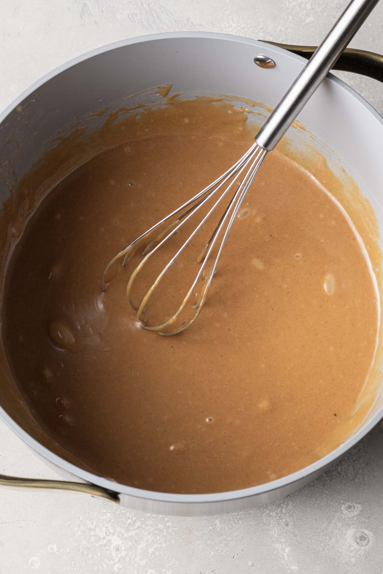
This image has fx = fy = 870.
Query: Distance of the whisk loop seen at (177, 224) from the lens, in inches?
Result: 21.6
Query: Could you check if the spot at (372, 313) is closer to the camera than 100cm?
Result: Yep
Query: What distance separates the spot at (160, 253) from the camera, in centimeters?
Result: 54.9
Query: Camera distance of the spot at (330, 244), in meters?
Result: 0.552
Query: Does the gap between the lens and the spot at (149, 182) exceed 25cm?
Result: Yep
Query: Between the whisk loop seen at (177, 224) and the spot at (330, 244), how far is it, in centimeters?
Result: 9.8
